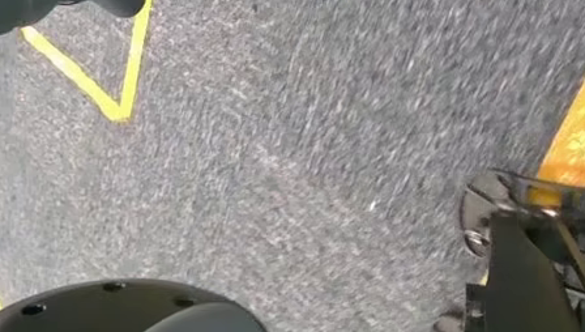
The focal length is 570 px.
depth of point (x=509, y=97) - 22.3in
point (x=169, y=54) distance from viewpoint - 33.9in
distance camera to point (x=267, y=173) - 30.8in
